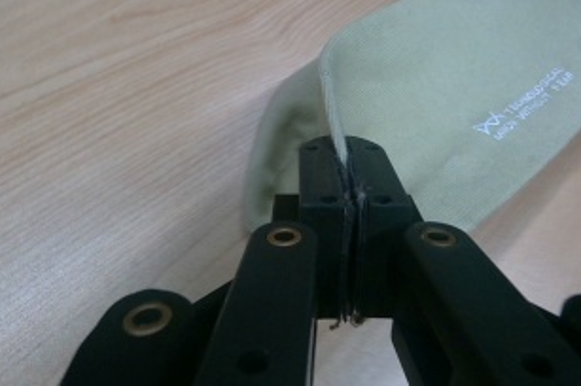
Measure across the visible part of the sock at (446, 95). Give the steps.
Actual size ≈ 8.1 cm
Opposite edges: (376, 14), (523, 184)
Apparent size = √((523 - 376)² + (184 - 14)²) = 225 px
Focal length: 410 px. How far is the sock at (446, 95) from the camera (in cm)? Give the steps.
Depth = focal length × actual size / apparent size = 410 × 8.1 / 225 = 14.8 cm
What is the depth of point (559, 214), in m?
0.164
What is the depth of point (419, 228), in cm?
7.6
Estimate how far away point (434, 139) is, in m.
0.141
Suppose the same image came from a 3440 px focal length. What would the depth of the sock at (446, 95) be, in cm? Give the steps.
Depth = focal length × actual size / apparent size = 3440 × 8.1 / 225 = 123.8 cm
